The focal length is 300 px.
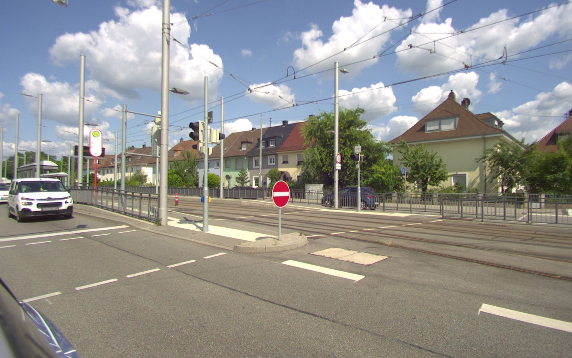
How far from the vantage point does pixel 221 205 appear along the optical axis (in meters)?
21.3

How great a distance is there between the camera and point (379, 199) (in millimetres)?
17705

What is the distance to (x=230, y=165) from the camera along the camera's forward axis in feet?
161

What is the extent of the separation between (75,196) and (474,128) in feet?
105

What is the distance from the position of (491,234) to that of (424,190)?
63.2 ft

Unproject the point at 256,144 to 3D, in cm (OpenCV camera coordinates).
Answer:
(-400, -524, 4790)

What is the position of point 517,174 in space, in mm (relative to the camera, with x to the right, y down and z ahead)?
(18258, -271, 22979)

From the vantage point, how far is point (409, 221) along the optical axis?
12.0 metres

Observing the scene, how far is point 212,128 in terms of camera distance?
350 inches

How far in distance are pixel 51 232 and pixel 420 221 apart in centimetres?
1293

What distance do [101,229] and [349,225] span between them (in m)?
8.11

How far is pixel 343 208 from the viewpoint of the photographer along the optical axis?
18230 mm

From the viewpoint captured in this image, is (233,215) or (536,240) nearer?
(536,240)

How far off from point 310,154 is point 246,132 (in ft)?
60.2

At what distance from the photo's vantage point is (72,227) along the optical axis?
395 inches

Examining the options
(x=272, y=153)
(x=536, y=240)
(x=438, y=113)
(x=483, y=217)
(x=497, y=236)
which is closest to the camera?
(x=536, y=240)

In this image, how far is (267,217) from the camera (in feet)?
43.0

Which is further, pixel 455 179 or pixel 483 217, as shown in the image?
pixel 455 179

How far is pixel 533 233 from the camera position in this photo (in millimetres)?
8948

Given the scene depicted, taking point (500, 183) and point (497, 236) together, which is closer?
point (497, 236)

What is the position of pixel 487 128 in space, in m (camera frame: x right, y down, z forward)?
(18.51, -4.33, 26.69)

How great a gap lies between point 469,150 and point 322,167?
14.1 metres

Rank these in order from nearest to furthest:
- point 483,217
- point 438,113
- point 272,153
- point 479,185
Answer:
1. point 483,217
2. point 479,185
3. point 438,113
4. point 272,153
